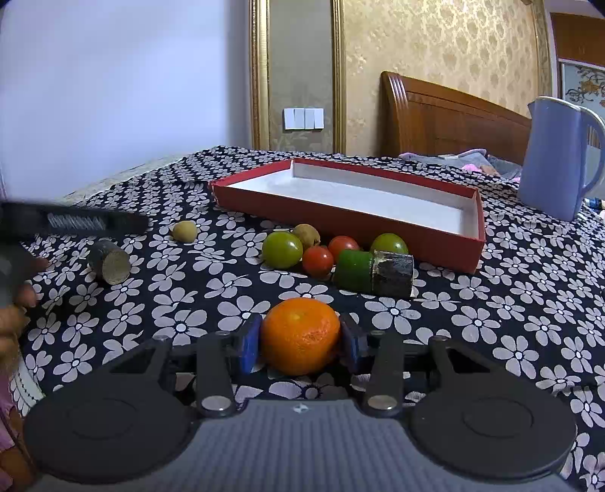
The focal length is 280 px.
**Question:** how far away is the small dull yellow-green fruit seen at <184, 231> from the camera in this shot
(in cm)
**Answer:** Depth: 28.9 centimetres.

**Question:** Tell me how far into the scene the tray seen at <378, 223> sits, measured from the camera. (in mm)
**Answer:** 245 millimetres.

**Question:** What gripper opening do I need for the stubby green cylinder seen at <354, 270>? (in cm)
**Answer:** I'd put it at 2.7 centimetres.

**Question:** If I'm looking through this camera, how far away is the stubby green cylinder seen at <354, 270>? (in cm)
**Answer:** I'd say 20.4 centimetres.

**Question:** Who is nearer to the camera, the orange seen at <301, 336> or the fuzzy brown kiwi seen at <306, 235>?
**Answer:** Should be the orange.

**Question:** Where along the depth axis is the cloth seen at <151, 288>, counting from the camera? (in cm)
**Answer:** It's about 21.0 centimetres away.

